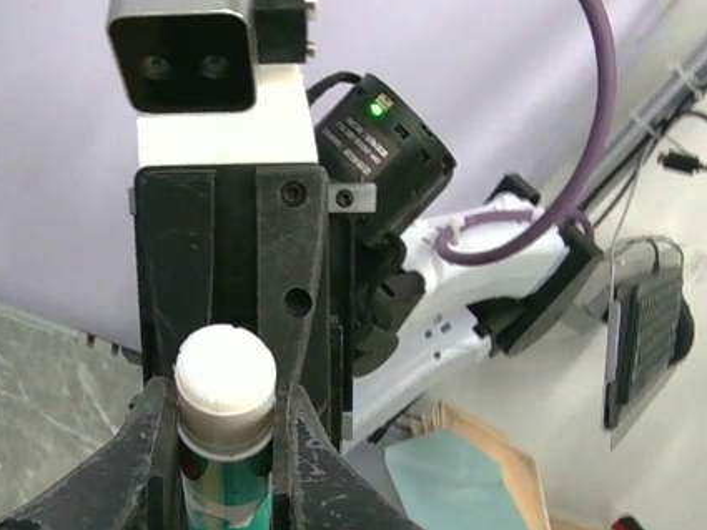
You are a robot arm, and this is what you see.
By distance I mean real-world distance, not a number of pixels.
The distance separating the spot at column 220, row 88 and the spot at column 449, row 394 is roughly 40.8 in.
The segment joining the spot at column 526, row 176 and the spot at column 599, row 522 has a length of 42.7 in.
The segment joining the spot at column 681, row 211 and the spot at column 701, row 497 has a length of 33.3 in.
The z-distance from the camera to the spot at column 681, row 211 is 44.9 in.
